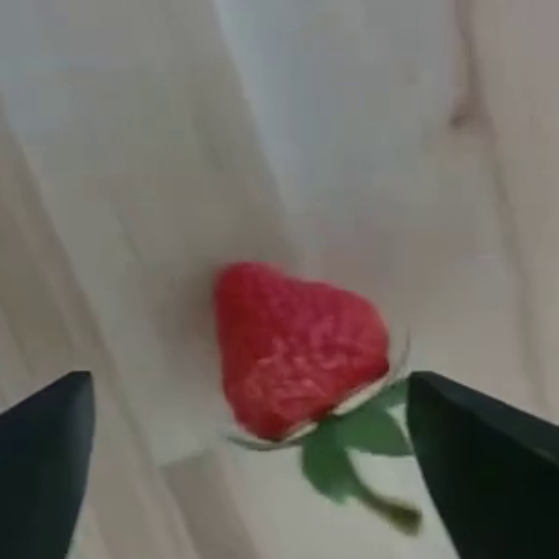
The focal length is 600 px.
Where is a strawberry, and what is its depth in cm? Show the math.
Position in the image: (300, 327)
Edges: (221, 355), (389, 339)
Size in the image = sqrt((389 - 221)**2 + (355 - 339)**2) = 169 px
Real size ~ 3.2 cm
Distance from the camera = focal length * real size / size in the image = 600 * 3.2 / 169 = 11.4 cm
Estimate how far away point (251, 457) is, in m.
0.133
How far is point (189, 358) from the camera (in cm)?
12.7
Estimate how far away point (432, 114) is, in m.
0.118
